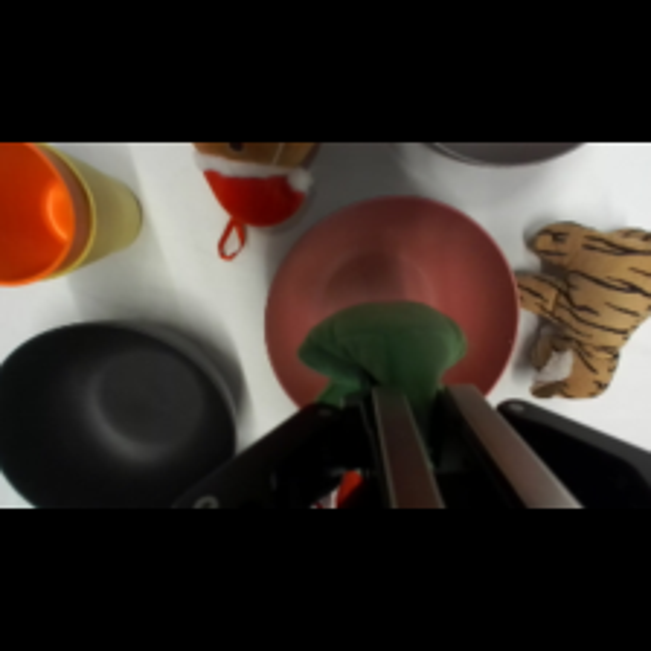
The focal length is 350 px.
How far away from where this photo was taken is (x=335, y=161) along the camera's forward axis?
268 millimetres

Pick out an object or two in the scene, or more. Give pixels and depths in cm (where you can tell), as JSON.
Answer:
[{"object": "pink bowl", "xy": [393, 239], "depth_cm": 27.1}, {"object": "green triangle", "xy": [385, 350]}]

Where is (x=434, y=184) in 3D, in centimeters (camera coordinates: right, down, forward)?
(8.4, -11.4, 27.5)

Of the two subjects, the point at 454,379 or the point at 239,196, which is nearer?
the point at 239,196

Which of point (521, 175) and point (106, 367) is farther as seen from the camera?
point (106, 367)

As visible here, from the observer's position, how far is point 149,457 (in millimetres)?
322

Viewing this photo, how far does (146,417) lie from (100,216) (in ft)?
0.604

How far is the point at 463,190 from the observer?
0.277 m

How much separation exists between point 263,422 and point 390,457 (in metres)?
0.261

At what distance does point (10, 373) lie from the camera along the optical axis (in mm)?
245

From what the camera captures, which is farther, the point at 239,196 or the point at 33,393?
the point at 33,393

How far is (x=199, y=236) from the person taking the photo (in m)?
0.280

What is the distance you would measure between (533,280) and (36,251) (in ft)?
1.177

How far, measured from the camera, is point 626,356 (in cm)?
31.9

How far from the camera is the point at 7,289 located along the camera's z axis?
286 mm

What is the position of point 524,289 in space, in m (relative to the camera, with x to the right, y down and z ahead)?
(0.155, -0.032, 0.276)

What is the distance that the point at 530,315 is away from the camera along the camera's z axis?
0.993 ft

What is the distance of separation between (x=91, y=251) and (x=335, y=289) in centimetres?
16.8
